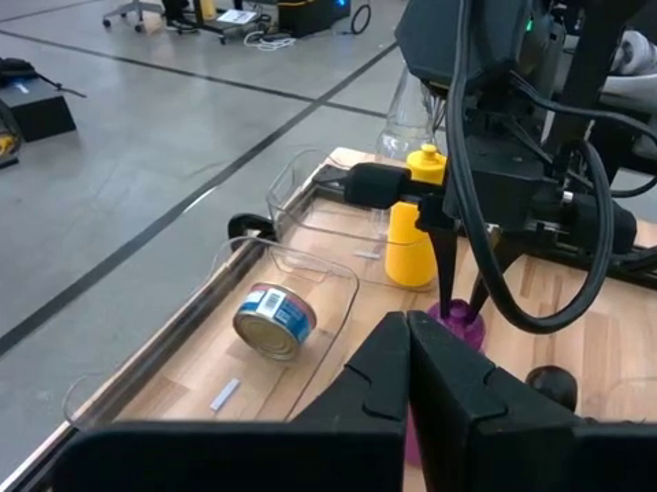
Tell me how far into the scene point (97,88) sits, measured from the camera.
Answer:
340.1 centimeters
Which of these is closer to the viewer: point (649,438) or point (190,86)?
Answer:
point (649,438)
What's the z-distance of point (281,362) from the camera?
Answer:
51.4 centimeters
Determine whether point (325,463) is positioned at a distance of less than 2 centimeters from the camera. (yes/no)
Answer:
no
